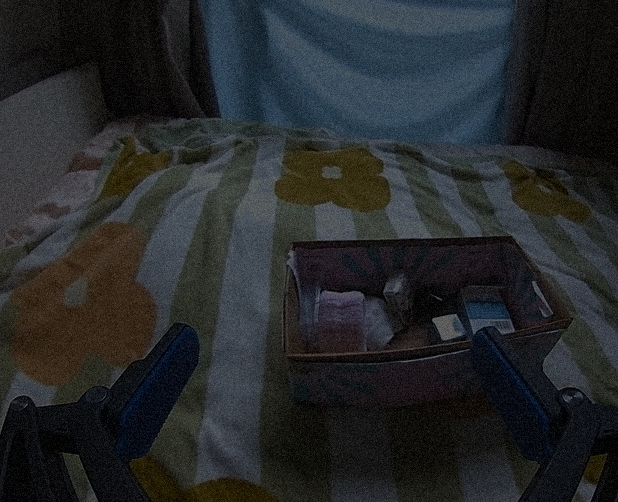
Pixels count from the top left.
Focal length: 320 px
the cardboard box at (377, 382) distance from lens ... 11.8 inches
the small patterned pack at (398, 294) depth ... 15.7 inches
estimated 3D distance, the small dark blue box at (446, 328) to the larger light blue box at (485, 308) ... 2.9 inches
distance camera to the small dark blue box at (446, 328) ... 14.9 inches
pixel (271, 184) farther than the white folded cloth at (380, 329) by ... 11.2 inches
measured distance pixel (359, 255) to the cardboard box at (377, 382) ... 6.9 inches
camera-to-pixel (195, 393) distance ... 14.1 inches
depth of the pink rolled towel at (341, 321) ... 14.4 inches
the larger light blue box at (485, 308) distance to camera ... 15.6 inches
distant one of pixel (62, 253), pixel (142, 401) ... Pixel (62, 253)
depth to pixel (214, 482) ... 10.9 inches
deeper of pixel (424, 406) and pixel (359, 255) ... Pixel (359, 255)
